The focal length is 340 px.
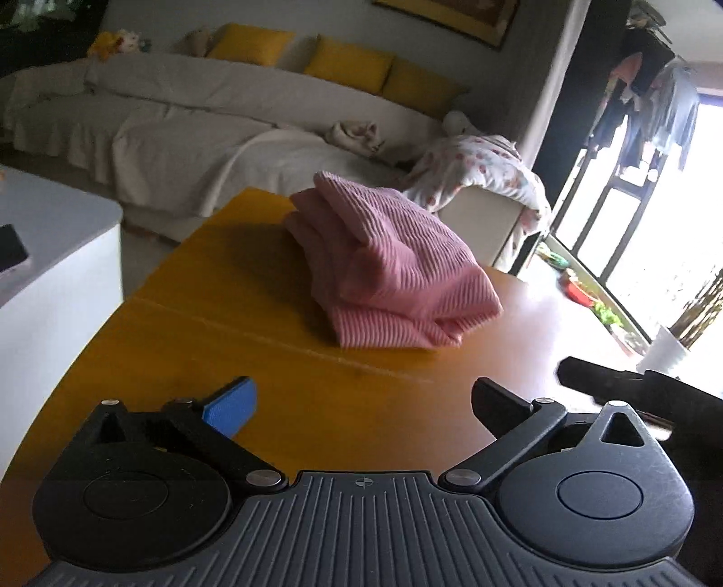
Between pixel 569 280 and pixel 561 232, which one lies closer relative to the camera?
pixel 569 280

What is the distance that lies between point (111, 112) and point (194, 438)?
4.978 feet

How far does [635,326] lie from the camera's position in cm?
196.2

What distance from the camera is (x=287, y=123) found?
1.366m

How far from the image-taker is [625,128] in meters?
1.914

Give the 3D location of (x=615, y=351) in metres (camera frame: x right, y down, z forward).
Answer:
(0.378, 0.079, 0.405)

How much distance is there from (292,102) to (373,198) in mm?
1402

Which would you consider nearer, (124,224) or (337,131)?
(124,224)

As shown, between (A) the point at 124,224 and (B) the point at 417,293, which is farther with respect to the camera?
(A) the point at 124,224

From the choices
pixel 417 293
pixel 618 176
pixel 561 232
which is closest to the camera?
pixel 417 293

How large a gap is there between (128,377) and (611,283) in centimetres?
335.9

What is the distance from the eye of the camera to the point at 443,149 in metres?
0.883

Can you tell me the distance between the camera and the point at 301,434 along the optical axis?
156 millimetres

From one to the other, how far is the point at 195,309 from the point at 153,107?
1484 millimetres

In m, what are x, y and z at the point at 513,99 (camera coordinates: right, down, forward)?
(0.636, -0.848, 1.156)

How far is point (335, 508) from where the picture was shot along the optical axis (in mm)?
52

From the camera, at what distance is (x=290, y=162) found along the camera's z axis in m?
0.933

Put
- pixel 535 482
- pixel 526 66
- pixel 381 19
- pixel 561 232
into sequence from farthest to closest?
pixel 561 232 > pixel 381 19 > pixel 526 66 > pixel 535 482

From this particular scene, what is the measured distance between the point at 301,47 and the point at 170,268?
1.734m

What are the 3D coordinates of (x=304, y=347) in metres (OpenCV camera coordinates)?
(-0.037, 0.030, 0.210)

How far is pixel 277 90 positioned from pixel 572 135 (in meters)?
1.346

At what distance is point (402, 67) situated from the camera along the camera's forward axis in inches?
53.29

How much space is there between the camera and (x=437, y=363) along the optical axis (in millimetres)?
243
